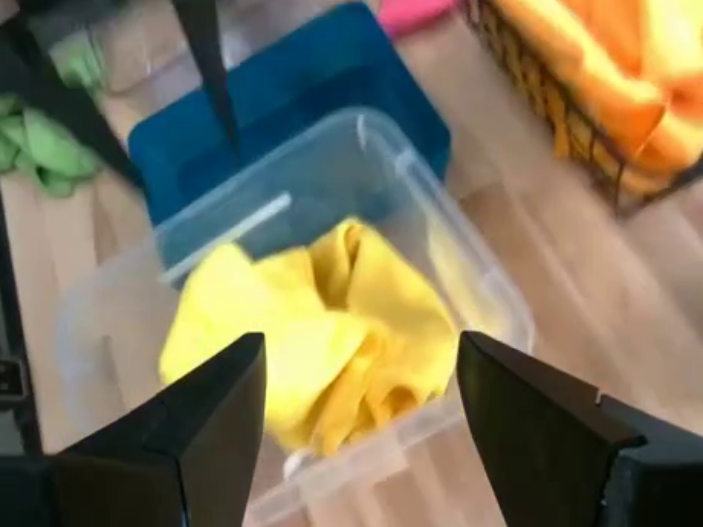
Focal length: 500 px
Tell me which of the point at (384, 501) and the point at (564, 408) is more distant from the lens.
the point at (384, 501)
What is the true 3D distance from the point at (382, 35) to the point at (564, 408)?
about 42.2 centimetres
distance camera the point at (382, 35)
about 43.2 centimetres
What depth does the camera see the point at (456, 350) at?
about 33.9 centimetres
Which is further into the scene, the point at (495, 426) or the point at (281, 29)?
the point at (281, 29)
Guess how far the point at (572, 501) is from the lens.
about 6.8 centimetres
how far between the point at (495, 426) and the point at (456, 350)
about 25.5 centimetres
